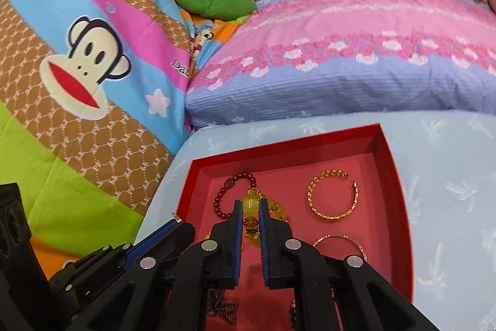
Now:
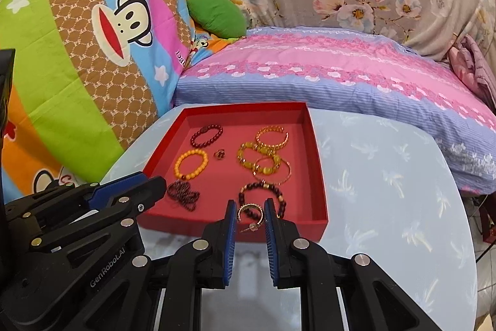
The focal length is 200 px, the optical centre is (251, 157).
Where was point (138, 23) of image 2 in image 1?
[103, 52]
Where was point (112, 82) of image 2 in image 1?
[96, 144]
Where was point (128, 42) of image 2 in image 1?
[99, 83]
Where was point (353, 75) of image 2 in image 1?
[416, 42]
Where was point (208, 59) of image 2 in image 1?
[217, 55]
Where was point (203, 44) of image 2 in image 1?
[207, 36]
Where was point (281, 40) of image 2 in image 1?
[300, 5]
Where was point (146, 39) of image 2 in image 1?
[121, 68]
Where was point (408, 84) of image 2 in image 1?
[477, 45]
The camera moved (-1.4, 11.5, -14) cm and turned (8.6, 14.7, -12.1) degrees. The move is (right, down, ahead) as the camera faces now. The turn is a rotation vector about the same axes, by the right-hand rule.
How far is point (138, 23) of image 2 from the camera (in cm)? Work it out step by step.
Same point in image 1: (103, 52)
Lens distortion: too large to triangulate
Estimated depth ≈ 36.0 cm
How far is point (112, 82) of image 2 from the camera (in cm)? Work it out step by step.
Same point in image 1: (96, 144)
Lens distortion: too large to triangulate
Estimated depth ≈ 33.8 cm
